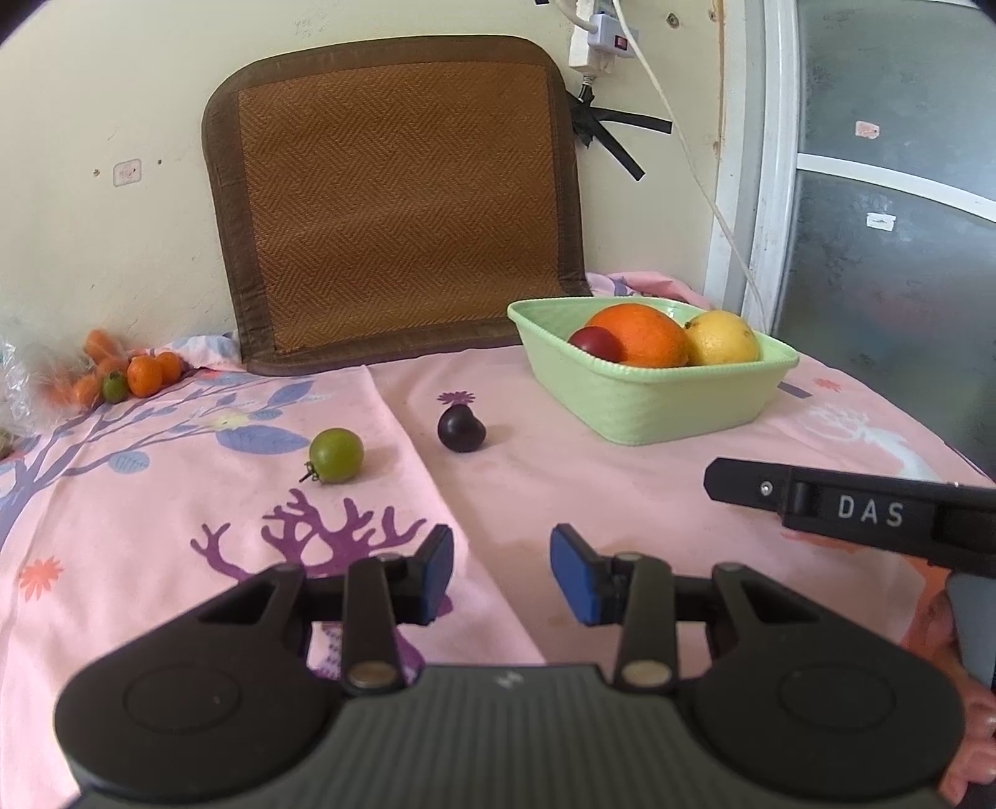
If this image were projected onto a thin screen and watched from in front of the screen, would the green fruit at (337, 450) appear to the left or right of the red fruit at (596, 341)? left
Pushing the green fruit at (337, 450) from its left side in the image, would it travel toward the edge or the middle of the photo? the middle
